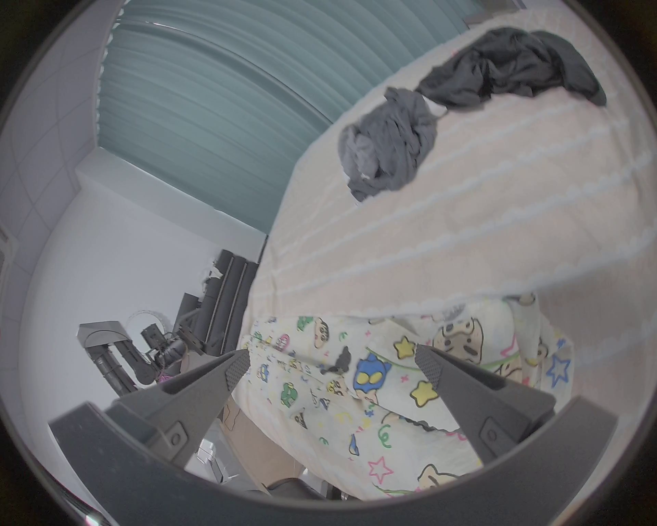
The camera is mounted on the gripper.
**Question:** Seen from the camera, which is farther off, pixel (206, 304) or pixel (392, 171)?
**Answer:** Pixel (206, 304)

**Question:** How big is the depth gap between pixel (253, 241) and pixel (243, 196), in feet?
**Answer:** 1.3 ft

**Question:** Looking at this photo, what's the depth of pixel (250, 239), in feet?
**Answer:** 7.5 ft

